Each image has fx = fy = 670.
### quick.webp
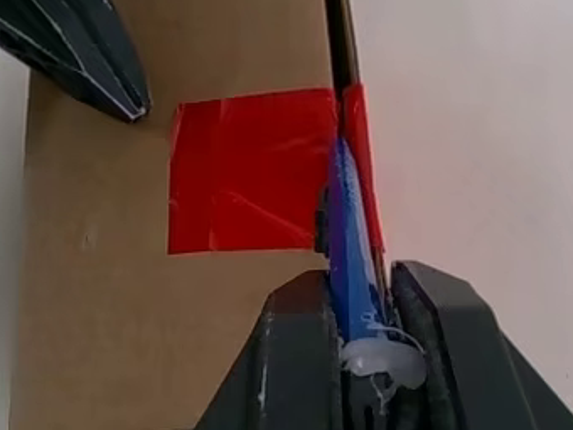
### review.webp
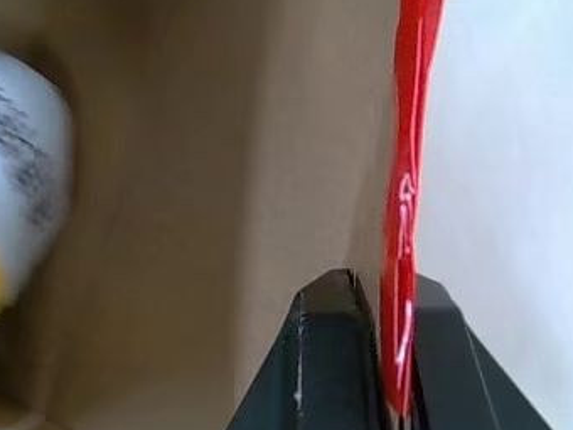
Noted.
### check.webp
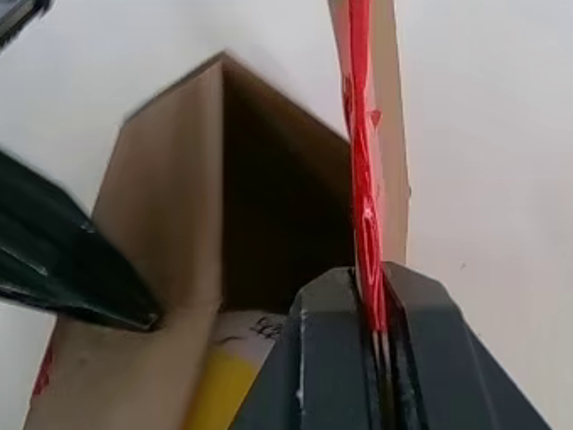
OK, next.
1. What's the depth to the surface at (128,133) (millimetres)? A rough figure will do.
About 216mm.
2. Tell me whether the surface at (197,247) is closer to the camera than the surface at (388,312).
No.
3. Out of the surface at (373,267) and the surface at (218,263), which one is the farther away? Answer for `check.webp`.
The surface at (218,263).
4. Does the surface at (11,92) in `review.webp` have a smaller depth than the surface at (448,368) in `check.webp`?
No.
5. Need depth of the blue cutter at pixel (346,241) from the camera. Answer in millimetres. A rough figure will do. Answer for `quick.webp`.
About 95mm.
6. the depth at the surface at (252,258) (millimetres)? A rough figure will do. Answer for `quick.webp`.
About 167mm.
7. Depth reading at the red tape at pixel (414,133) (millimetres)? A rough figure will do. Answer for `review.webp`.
About 66mm.
